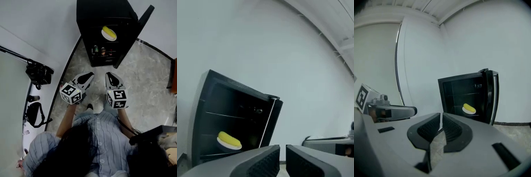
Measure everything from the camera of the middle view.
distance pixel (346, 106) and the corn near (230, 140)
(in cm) 317 cm
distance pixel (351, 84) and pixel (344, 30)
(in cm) 193 cm
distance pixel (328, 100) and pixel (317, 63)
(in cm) 86 cm
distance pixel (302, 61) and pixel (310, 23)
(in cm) 102 cm
